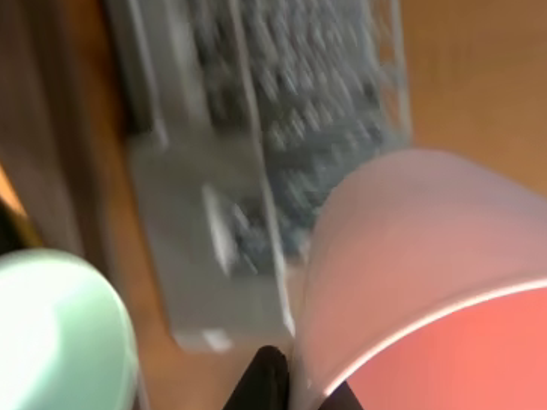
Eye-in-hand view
Relative to the camera, pixel (190, 321) sits at a depth of 37 cm.
The z-distance from the camera to pixel (409, 377) is 12 cm.
From the viewpoint of this photo, pixel (139, 50) is 31 cm away.
